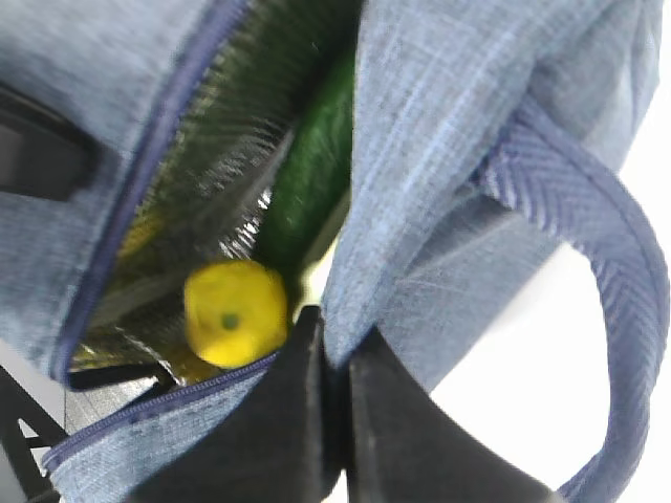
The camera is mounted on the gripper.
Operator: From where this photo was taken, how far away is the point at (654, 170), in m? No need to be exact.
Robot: 0.24 metres
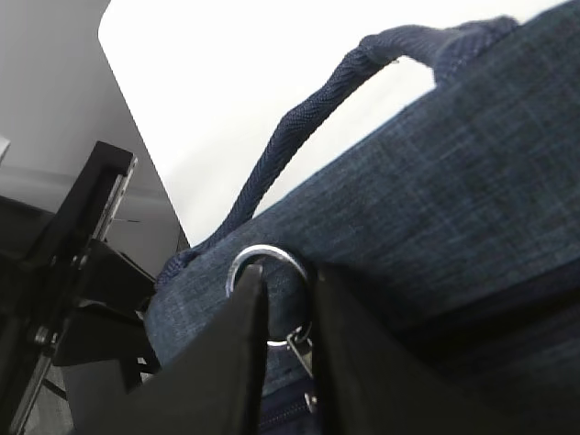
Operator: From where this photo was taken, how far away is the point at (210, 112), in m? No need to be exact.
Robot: 0.44 metres
